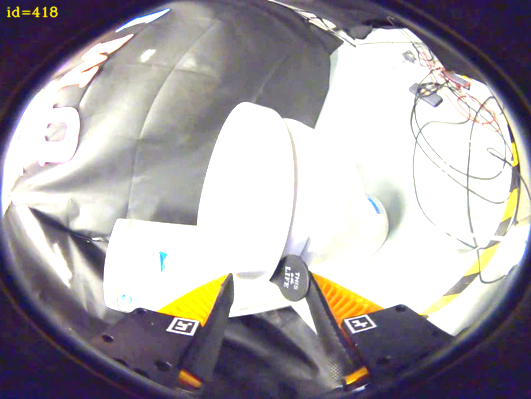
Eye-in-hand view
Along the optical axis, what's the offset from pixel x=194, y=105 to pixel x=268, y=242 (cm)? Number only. -36.7
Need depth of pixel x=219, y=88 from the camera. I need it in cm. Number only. 50.1
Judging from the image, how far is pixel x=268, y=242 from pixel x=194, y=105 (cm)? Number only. 60.0
